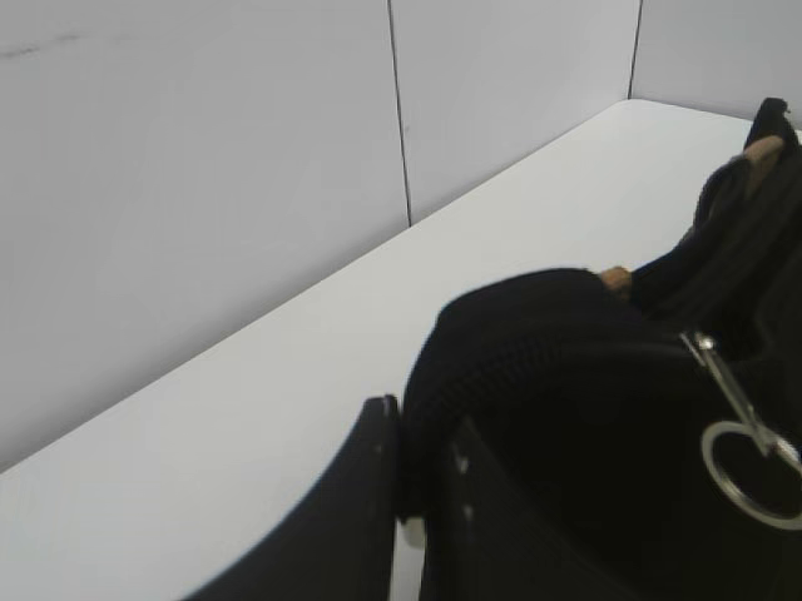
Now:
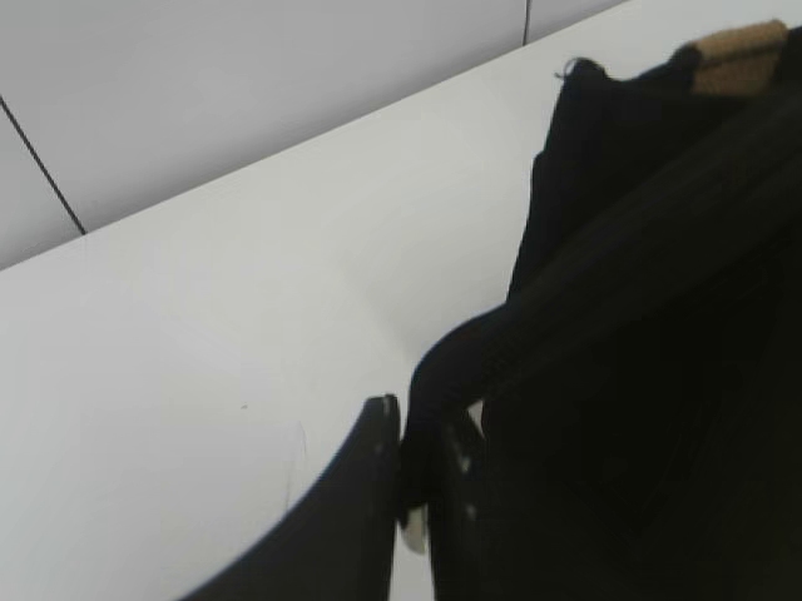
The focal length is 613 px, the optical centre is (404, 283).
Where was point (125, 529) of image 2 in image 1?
out of view
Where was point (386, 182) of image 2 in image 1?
[268, 374]
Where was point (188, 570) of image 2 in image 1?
out of view
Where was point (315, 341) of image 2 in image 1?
[205, 563]
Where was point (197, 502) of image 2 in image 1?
out of view
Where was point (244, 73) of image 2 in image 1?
[115, 292]
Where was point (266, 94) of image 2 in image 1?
[139, 307]
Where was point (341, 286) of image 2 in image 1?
[230, 494]
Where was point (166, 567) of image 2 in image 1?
out of view
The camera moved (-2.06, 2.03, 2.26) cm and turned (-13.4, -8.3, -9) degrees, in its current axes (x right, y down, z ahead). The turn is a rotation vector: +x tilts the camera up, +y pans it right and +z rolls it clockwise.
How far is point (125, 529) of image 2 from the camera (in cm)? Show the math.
In image 1: out of view, so can't triangulate
Depth ≈ 27.7 cm
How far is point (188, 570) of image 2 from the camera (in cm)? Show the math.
In image 1: out of view, so can't triangulate
Depth ≈ 26.3 cm
